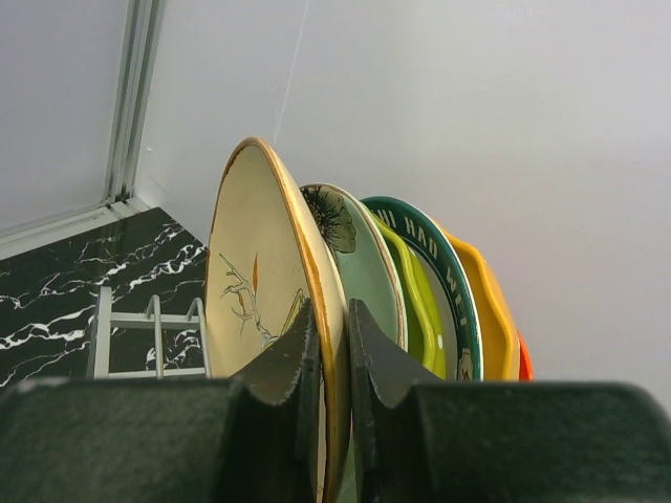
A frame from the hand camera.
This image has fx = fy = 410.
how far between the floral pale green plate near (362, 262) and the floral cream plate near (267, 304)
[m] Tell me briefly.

roughly 0.054 metres

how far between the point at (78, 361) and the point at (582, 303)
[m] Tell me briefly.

roughly 0.551 metres

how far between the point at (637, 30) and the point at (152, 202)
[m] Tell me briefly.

roughly 0.674 metres

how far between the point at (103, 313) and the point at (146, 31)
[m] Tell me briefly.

roughly 0.454 metres

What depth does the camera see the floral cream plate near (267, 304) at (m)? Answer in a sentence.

That's 0.213 metres.

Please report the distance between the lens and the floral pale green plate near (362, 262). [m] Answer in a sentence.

That's 0.215 metres.

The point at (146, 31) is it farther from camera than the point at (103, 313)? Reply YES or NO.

YES

